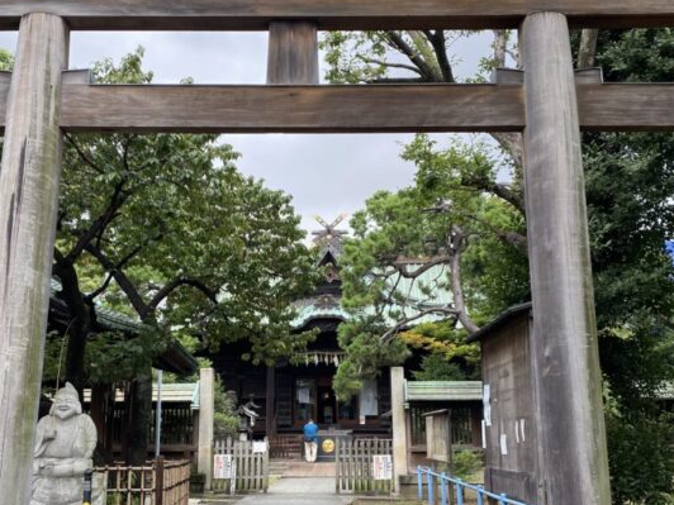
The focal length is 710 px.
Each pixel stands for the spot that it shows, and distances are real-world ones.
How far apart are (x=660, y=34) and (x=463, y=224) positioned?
6127 mm

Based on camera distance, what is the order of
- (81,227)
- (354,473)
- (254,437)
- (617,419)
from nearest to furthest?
(81,227)
(617,419)
(354,473)
(254,437)

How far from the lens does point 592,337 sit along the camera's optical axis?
5172 millimetres

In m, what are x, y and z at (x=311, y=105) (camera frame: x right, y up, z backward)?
(-0.21, 1.15, -5.61)

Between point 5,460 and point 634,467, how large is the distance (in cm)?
884

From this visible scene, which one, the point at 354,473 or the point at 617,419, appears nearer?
the point at 617,419

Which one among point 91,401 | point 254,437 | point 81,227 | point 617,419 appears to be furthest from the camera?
point 254,437

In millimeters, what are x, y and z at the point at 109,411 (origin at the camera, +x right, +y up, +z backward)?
(-5019, -3521, -15298)

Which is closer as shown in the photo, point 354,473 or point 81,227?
point 81,227

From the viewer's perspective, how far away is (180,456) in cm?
1810

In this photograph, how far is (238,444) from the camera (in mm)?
18007

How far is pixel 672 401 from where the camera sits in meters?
16.2

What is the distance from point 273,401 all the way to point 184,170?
1935 centimetres

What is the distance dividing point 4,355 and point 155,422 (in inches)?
546

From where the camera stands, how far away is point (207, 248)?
1231cm

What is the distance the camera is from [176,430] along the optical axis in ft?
59.8

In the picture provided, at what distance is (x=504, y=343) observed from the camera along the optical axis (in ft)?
33.7

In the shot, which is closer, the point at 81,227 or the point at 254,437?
the point at 81,227

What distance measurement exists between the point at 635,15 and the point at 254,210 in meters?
9.39

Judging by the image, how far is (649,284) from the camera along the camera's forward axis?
34.3ft

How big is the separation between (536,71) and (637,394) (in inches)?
348

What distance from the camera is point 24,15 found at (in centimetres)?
558

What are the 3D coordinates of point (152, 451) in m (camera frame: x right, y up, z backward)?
(-4.82, -5.20, -18.14)
